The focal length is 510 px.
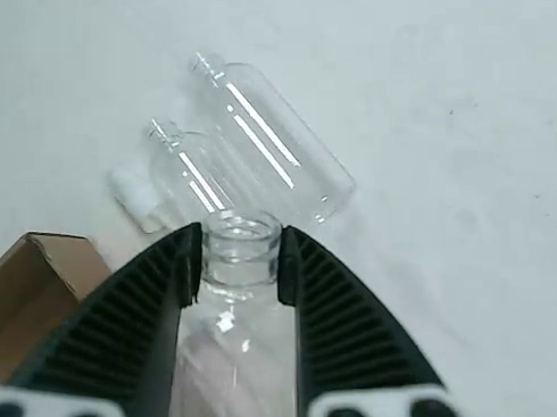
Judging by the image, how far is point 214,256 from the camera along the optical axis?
0.471ft

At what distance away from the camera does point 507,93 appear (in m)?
0.270

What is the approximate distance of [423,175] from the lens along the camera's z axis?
276 mm

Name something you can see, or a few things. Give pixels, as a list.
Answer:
- bottle (240, 232)

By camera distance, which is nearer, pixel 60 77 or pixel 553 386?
pixel 553 386

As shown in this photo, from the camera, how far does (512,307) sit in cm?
25.3

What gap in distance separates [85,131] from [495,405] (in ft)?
0.949

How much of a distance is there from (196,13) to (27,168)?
159mm

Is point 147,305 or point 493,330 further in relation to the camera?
point 493,330

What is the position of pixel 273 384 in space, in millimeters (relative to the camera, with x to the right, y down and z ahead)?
(-3, 95, 280)

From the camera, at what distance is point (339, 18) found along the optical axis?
308 millimetres

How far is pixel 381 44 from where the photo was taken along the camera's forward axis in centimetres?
29.5

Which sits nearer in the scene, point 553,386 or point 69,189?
point 553,386

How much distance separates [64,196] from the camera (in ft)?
1.103

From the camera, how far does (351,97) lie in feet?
0.965

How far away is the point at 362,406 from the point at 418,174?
21.2cm

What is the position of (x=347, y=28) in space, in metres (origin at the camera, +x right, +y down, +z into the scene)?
(0.041, -0.107, 0.304)

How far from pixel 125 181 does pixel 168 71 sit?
7.8 centimetres
